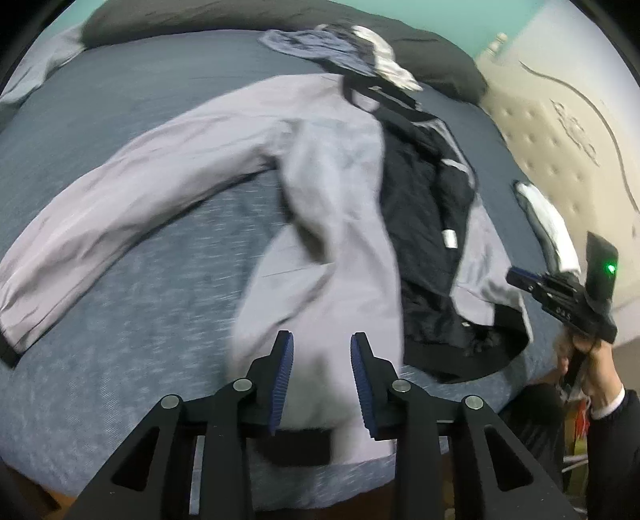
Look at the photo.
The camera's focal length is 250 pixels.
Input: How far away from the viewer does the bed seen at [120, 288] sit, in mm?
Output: 190 millimeters
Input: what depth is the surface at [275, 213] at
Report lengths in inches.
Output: 11.4 inches
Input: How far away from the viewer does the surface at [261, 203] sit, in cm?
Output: 28.8 centimeters
